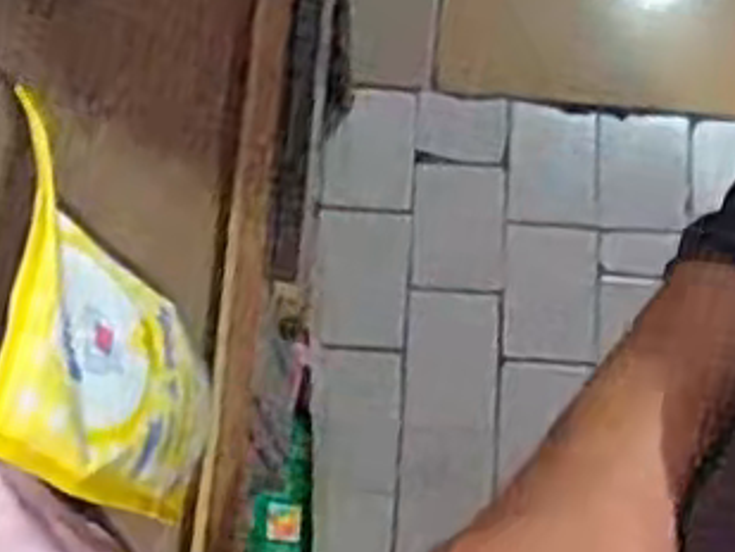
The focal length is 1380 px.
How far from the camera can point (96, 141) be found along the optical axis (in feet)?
2.15

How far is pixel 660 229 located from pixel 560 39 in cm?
64.8

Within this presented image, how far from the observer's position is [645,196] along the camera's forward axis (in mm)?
1461

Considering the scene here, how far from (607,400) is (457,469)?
94.0 cm

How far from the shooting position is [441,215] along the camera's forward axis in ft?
4.70

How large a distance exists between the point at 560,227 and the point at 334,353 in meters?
0.28

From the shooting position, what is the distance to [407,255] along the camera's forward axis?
1414 mm

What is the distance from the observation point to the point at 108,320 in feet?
1.65

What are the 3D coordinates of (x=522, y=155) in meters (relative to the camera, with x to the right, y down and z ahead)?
(0.162, -0.125, 1.455)

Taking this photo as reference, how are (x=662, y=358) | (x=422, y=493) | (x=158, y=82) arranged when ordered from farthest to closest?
(x=422, y=493) → (x=158, y=82) → (x=662, y=358)

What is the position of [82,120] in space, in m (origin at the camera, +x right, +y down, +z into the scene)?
(-0.133, -0.072, 0.657)

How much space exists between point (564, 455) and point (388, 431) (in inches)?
37.05

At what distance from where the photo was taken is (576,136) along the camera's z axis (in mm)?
1464

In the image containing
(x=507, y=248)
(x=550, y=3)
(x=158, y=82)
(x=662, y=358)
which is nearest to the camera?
(x=662, y=358)

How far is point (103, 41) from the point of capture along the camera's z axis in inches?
26.51

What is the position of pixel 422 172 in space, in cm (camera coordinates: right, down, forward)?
(5.7, -10.6, 144.0)

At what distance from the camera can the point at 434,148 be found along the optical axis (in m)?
1.45

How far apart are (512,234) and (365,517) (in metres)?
0.35

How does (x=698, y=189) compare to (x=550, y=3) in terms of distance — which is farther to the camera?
(x=550, y=3)

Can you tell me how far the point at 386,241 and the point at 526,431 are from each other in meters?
0.24

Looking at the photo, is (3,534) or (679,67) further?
(679,67)

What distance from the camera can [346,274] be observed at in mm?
1401

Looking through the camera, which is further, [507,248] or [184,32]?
[507,248]
